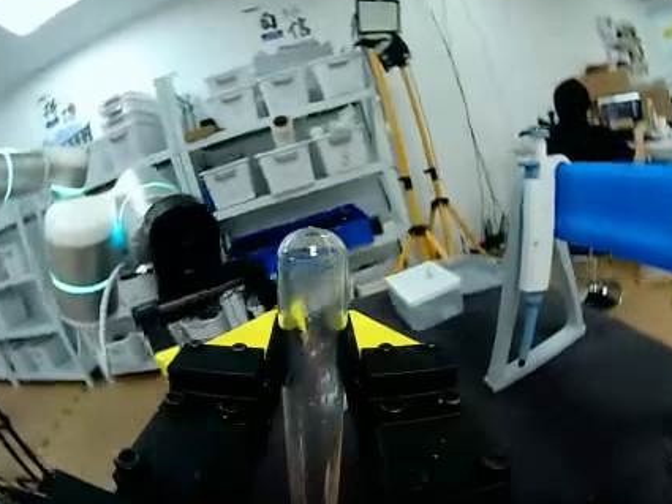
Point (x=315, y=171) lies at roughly 6.0ft from the camera.
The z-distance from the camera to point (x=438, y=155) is 7.7ft.
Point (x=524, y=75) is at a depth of 7.6ft.
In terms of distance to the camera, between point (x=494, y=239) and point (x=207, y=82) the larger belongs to point (x=494, y=239).
